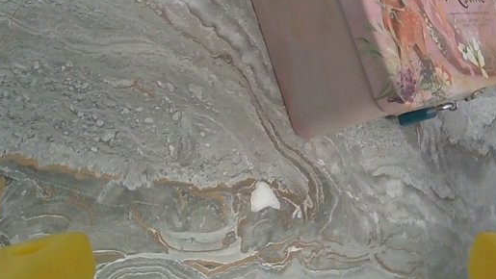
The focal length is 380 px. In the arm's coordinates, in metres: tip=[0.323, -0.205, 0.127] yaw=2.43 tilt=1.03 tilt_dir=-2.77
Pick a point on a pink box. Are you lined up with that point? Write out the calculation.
Pink box: pixel (366, 6)
Spot straight below the gripper: (131, 264)
Gap right in the image: about 0.075 m
Gap up in the image: about 0.128 m
Image right, in the arm's axes = (cos(yaw), sin(yaw)) = (cos(2.43), sin(2.43)) = (-0.757, 0.653)
Image up, in the arm's axes = (-sin(yaw), cos(yaw)) = (-0.653, -0.757)
Move = gap right * image right + gap up * image up = 0.075 * (-0.757, 0.653) + 0.128 * (-0.653, -0.757) = (-0.140, -0.048) m
Target = tip + move = (0.323, -0.205) + (-0.140, -0.048) = (0.183, -0.253) m
Length of the move = sqrt((-0.140)^2 + (-0.048)^2) = 0.148 m
Lined up (within 0.02 m)? 0.148 >= 0.02, so no
